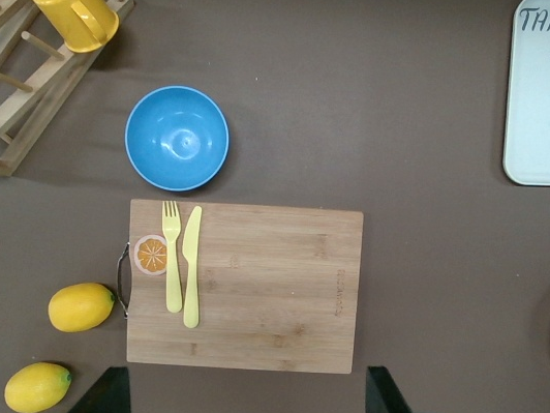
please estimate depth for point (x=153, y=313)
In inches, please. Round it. roughly 22in
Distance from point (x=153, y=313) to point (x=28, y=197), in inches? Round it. roughly 10in
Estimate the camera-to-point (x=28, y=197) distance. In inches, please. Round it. roughly 23in
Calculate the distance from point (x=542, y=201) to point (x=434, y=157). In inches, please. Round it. roughly 7in
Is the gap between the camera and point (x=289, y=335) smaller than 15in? no
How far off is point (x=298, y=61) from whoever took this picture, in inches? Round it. roughly 23in
